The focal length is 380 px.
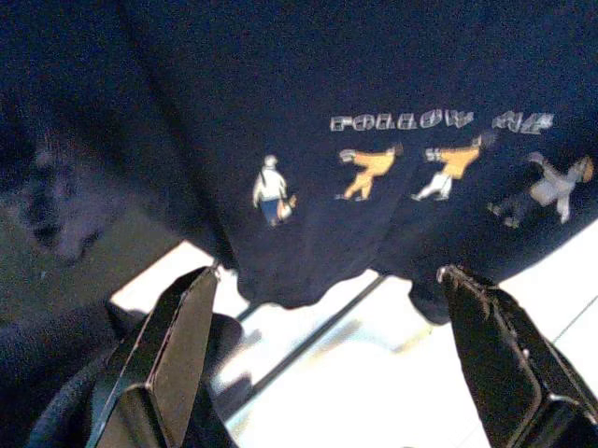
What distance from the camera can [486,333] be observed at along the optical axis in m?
0.088

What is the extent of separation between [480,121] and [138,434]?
0.862ft

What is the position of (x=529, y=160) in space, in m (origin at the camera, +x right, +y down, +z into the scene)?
(0.171, -0.047, 0.285)

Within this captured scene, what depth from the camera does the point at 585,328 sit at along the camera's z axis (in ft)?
2.526

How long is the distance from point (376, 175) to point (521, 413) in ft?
0.778

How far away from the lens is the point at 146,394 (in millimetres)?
69

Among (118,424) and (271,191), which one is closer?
(118,424)

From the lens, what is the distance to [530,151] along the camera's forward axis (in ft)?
0.912

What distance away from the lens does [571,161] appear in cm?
27.4

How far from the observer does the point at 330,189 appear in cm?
30.7

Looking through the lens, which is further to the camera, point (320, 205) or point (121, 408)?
point (320, 205)

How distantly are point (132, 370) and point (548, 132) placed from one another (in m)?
0.292

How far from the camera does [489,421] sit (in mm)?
84

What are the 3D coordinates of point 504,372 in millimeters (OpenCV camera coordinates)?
(42, 32, 80)

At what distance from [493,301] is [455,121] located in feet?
0.641

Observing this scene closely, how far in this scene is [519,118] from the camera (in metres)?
0.255

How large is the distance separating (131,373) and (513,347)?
75 mm

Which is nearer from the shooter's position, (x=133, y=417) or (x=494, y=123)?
(x=133, y=417)

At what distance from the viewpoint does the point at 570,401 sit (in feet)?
0.209

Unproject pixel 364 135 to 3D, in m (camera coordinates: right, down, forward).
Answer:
(0.042, -0.059, 0.256)
